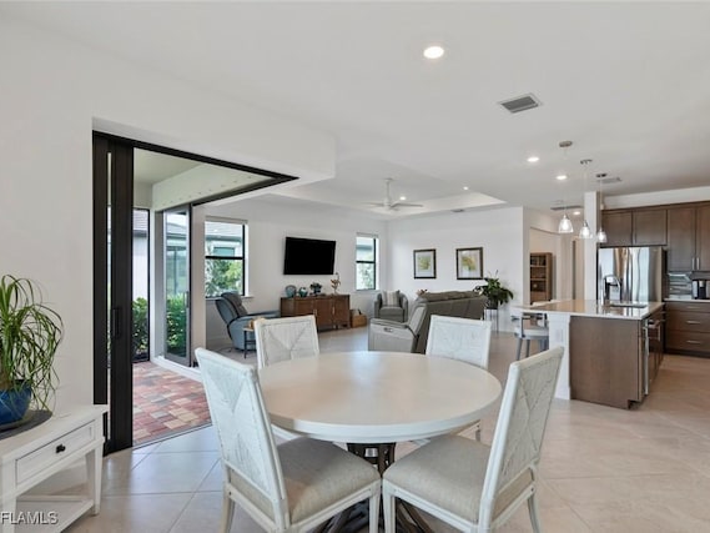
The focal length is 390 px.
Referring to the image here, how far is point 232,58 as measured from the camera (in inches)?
94.6

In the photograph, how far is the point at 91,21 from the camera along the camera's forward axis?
2.11 meters

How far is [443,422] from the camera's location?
1442 millimetres

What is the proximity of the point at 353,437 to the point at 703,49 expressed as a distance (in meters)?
2.86

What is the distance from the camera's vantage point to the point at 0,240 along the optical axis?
2078mm

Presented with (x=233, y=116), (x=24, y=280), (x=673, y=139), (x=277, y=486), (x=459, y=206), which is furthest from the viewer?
(x=459, y=206)

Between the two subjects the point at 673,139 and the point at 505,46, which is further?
the point at 673,139

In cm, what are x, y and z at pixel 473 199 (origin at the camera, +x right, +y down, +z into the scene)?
(237, -134, 771)

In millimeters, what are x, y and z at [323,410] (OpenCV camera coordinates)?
(-121, 569, 1563)

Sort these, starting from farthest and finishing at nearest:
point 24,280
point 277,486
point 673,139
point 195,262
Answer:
point 195,262, point 673,139, point 24,280, point 277,486

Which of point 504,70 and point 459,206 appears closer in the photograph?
point 504,70

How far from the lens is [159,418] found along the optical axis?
3501mm

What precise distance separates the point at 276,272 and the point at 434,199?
11.9ft

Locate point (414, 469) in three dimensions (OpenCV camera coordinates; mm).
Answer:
(248, 837, 1605)

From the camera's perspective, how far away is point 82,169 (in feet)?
7.80

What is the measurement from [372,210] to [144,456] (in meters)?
6.57

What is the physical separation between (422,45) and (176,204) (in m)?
4.29

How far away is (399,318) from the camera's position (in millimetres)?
8327

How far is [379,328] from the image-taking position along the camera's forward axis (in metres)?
5.04

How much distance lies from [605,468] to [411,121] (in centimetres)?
292

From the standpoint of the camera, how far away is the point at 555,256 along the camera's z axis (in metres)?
9.66

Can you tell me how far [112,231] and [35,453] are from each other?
151 centimetres
